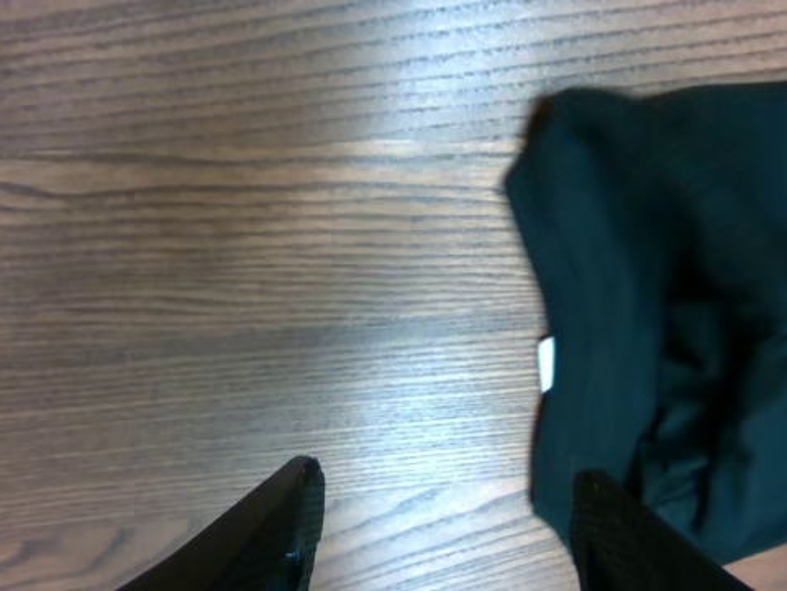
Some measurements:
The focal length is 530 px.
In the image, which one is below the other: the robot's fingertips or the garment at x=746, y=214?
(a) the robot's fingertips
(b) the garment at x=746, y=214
a
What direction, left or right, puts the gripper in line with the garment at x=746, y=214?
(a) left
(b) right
b
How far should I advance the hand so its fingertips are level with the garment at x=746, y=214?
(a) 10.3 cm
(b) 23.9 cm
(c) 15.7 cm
c
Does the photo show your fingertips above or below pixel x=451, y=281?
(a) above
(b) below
b
